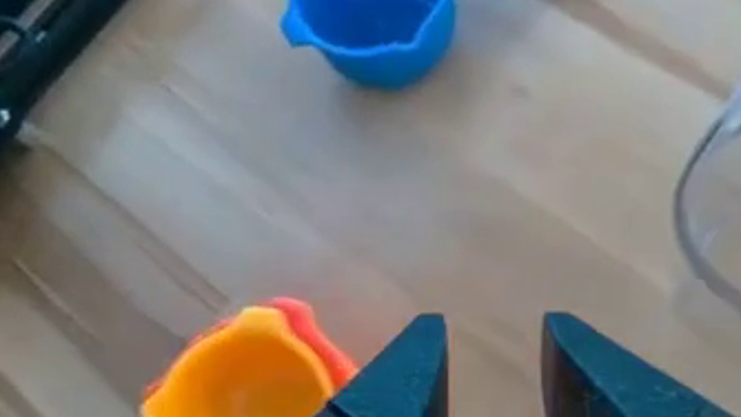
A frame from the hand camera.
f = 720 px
Question: How far are the fingers' ends from the blue cup at 371,7 (millimeters)? Digits only.
Answer: 290

